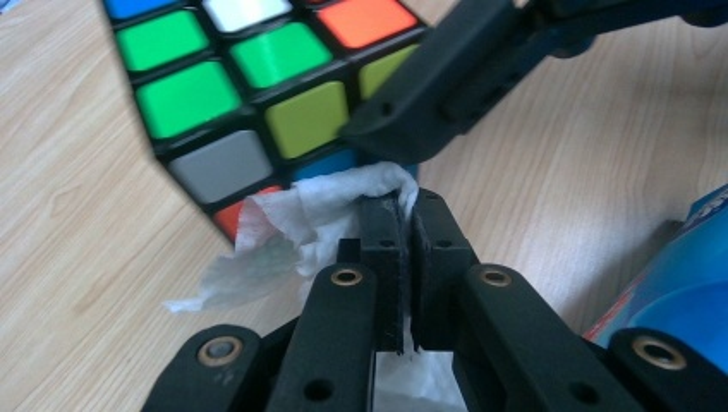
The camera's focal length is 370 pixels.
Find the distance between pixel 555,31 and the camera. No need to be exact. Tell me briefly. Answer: Its depth is about 3 inches.
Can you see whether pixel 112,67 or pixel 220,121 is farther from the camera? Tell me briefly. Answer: That would be pixel 112,67.
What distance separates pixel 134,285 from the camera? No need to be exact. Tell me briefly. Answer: 7 inches from the camera.
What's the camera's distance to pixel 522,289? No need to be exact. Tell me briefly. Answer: Estimated at 3 inches.
